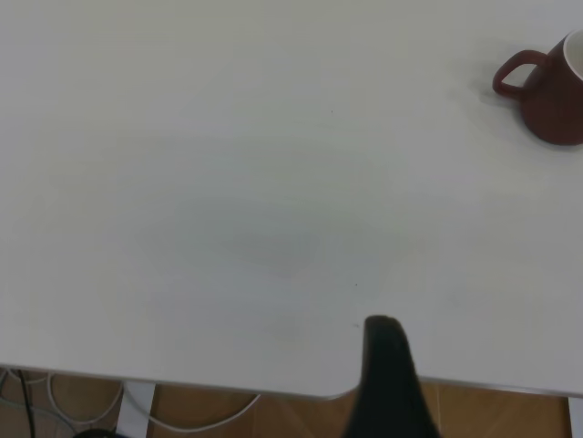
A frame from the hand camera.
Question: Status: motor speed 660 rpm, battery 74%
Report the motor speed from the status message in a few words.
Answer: 660 rpm

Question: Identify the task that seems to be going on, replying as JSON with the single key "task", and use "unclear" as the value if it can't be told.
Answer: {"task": "unclear"}

Question: Give me the depth of the spot at (360, 356). Use millimeters. Number only.
Answer: 106

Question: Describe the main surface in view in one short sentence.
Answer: It is a plain white tabletop above a brown floor.

Question: Between the spot at (360, 356) and the red cup at (551, 90), what's the distance? Use millimeters. Number only.
Answer: 407

Question: how about the red cup at (551, 90), is it farther than 200 millimeters from the camera
Reply YES or NO.
Answer: YES

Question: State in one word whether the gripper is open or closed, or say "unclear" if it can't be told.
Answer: Unclear

